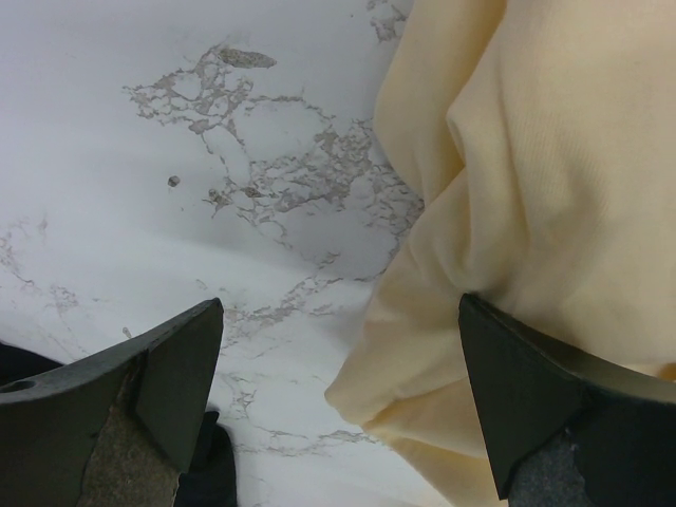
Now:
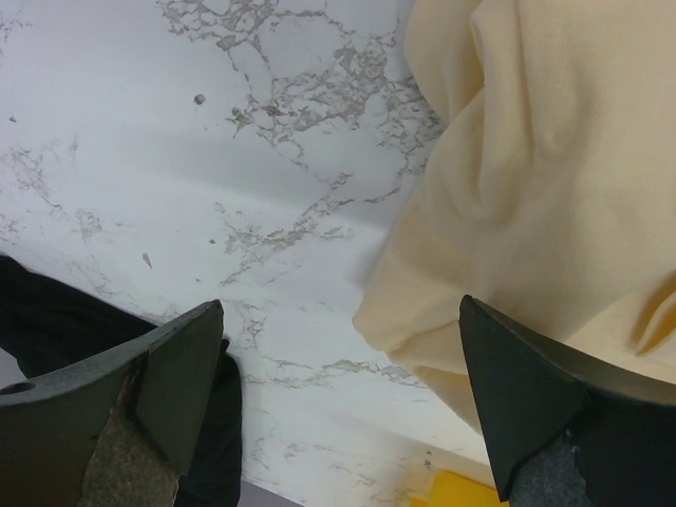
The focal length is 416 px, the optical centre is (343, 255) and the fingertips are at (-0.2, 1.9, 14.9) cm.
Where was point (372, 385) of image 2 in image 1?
[372, 454]
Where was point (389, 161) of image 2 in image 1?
[378, 241]
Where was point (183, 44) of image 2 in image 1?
[153, 128]
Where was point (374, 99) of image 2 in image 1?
[359, 182]
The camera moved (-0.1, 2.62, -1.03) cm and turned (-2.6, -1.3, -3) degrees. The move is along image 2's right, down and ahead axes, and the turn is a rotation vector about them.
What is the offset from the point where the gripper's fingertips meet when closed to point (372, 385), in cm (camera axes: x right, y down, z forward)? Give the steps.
In image 1: (372, 454)
Lens distortion: small
Corrected for the turn = (372, 454) rotated by (2.6, 1.3, 3) degrees = (371, 433)
Disparity in y = 433 - 385 = 48 px
Pixels from centre = 433 - 255 = 178 px
Depth = (focal length * move down - pixels from centre * move ahead) / disparity = (416 * 2.62 - 178 * (-1.03)) / 48 = (1089.92 - (-183.34)) / 48 = 1273.26 / 48 = 26.5 cm
Right of the camera = (x - centre x) * depth / focal length = (372 - 343) * 26.5 / 416 = 1.8 cm
Down from the camera = (y - centre y) * depth / focal length = (385 - 255) * 26.5 / 416 = 8.3 cm
Offset = (right, down, depth) - fingertips = (1.8, 8.3, 26.5) - (-0.2, 1.9, 14.9) = (2.0, 6.4, 11.6) cm
Between the fingers? no
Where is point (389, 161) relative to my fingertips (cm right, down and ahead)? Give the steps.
In image 1: (378, 241)
Lens distortion: small
Corrected for the turn = (378, 241) rotated by (2.6, 1.3, 3) degrees = (389, 224)
Disparity in y = 224 - 161 = 63 px
Pixels from centre = 224 - 255 = -31 px
Depth = (focal length * move down - pixels from centre * move ahead) / disparity = (416 * 2.62 - (-31) * (-1.03)) / 63 = (1089.92 - 31.93) / 63 = 1057.99 / 63 = 16.8 cm
Right of the camera = (x - centre x) * depth / focal length = (389 - 343) * 16.8 / 416 = 1.9 cm
Down from the camera = (y - centre y) * depth / focal length = (161 - 255) * 16.8 / 416 = -3.8 cm
Offset = (right, down, depth) - fingertips = (1.9, -3.8, 16.8) - (-0.2, 1.9, 14.9) = (2.1, -5.7, 1.9) cm
Between the fingers? no
